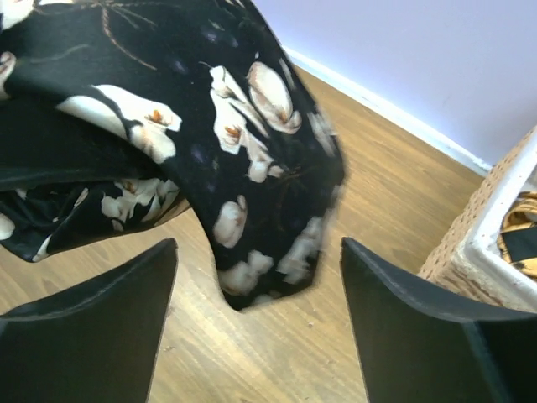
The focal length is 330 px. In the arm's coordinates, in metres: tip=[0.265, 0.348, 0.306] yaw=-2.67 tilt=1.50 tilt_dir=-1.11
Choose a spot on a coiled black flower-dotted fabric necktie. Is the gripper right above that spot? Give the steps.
Coiled black flower-dotted fabric necktie: pixel (137, 101)
Where the gripper would land: (257, 246)
Offset right in the image: about -0.026 m
Offset up in the image: about -0.017 m (measured in the arm's xy plane; from this camera angle, the point appears above the landing spot)
Image right, in the arm's axes = (cos(yaw), sin(yaw)) = (cos(-2.67), sin(-2.67)) = (-0.891, -0.454)
Image up, in the arm's axes = (-sin(yaw), cos(yaw)) = (0.454, -0.891)
Move = offset right * image right + offset up * image up = -0.026 * (-0.891, -0.454) + (-0.017) * (0.454, -0.891) = (0.015, 0.027) m
Goal = tip + move = (0.265, 0.348) + (0.015, 0.027) = (0.280, 0.375) m
Distance to move = sqrt(0.015^2 + 0.027^2) = 0.031 m
Lined up (within 0.02 m)? 0.031 >= 0.02, so no
